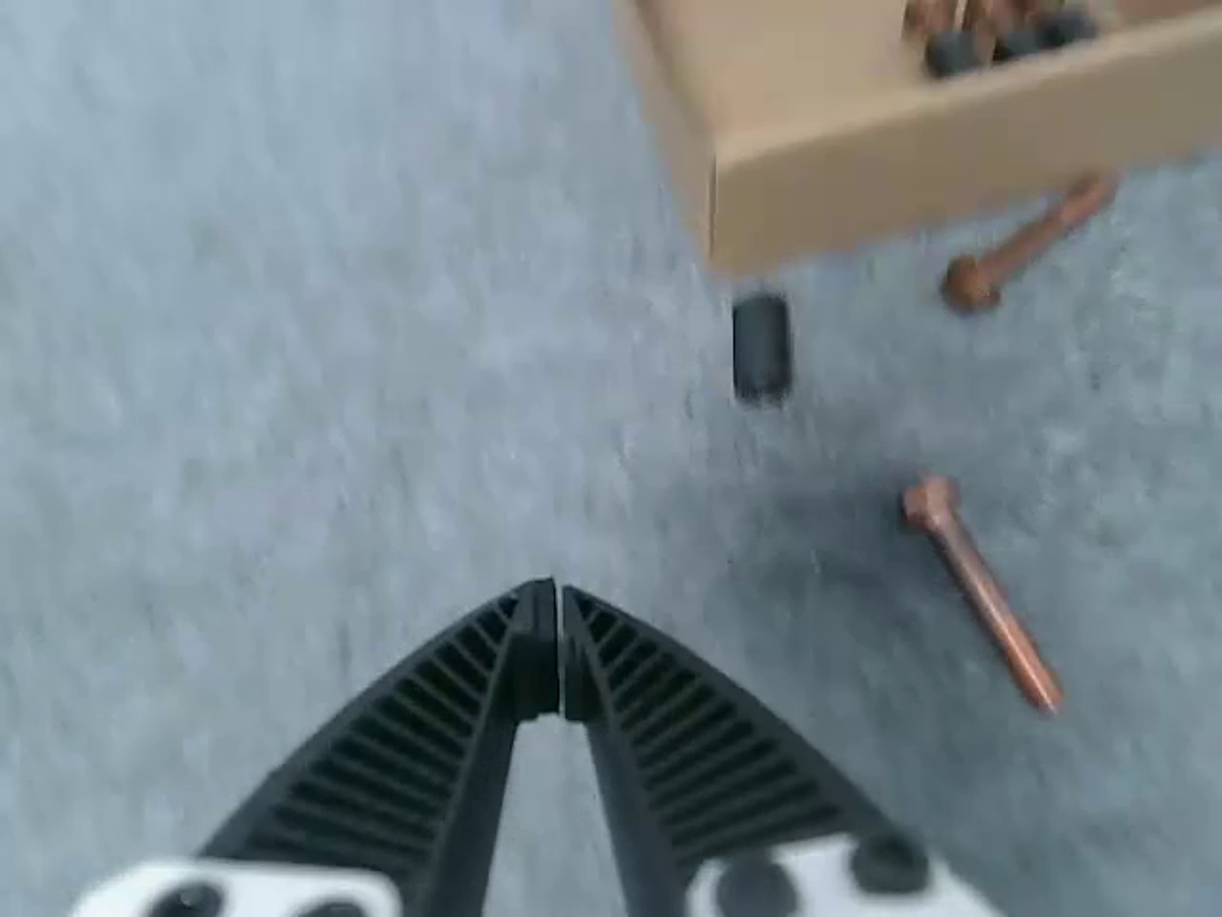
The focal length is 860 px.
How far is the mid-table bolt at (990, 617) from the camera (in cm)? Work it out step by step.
Actual size: about 7.2 cm
Endpoints: (918, 480), (1039, 708)
Size in pixels = sqrt((1039 - 918)^2 + (708 - 480)^2) = 258 px
Depth = focal length * actual size / size in pixels = 860 * 7.2 / 258 = 24.0 cm
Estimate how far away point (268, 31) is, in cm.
38.5
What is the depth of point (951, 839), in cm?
24.0
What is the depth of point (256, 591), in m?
0.282
